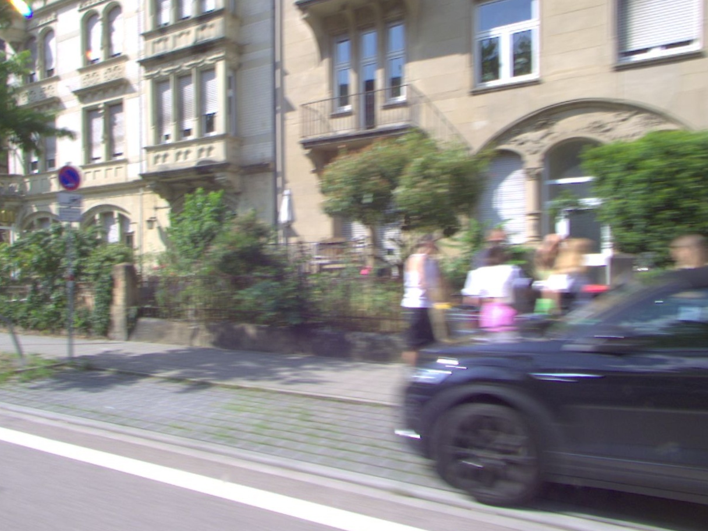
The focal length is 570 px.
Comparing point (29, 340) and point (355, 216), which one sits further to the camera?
point (29, 340)

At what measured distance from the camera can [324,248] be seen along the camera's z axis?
13.8m

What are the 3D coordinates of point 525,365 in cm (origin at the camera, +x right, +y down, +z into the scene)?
(104, 60, 360)

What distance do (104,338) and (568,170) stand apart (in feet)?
36.3

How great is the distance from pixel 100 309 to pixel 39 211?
1336 centimetres

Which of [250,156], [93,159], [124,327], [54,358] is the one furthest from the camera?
[93,159]

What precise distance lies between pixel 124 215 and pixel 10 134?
1077cm

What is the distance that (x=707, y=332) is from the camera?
183 inches

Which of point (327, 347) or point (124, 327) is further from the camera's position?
point (124, 327)

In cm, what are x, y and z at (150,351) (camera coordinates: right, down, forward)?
(-369, 150, 1005)

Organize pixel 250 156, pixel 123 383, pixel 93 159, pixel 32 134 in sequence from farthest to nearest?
1. pixel 93 159
2. pixel 250 156
3. pixel 32 134
4. pixel 123 383

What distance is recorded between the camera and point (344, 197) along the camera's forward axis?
9368mm

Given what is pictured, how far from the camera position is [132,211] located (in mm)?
19899

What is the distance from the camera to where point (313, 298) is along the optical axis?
10.3 metres

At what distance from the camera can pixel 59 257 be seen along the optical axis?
13.0 m

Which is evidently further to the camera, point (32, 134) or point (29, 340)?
point (29, 340)

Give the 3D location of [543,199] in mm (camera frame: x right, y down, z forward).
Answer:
(4405, -1480, 13841)

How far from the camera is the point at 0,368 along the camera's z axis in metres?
8.33

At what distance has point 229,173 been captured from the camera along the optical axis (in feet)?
55.2

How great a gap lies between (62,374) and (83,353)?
1770mm

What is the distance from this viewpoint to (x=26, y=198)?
2260cm

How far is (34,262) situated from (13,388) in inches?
267

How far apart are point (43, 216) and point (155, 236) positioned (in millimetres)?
6854
